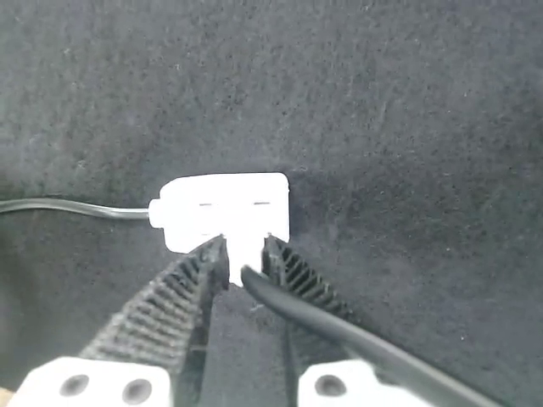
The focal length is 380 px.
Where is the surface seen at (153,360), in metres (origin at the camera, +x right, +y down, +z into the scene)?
(-0.024, 0.034, 0.080)

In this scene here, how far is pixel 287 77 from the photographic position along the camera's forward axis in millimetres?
147

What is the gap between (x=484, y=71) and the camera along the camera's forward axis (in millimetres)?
140

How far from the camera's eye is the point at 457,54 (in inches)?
5.48

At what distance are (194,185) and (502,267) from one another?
0.13 m

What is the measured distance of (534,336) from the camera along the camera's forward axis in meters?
0.16

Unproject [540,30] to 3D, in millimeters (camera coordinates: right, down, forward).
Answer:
(96, -59, 134)

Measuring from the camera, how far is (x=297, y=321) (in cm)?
9.2

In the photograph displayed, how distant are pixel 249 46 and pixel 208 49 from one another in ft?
0.05

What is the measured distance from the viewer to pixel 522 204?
150mm

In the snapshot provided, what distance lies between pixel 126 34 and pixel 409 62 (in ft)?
0.35

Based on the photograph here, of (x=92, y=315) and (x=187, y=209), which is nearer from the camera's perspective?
(x=187, y=209)

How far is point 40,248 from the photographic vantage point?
0.585ft

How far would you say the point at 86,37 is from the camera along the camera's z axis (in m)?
0.15

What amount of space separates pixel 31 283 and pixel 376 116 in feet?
0.57

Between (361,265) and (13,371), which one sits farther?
(13,371)

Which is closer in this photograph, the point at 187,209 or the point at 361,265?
the point at 187,209

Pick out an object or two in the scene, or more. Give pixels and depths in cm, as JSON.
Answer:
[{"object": "socket", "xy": [222, 211], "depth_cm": 13.7}, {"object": "white plug", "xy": [244, 257], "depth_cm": 12.9}]
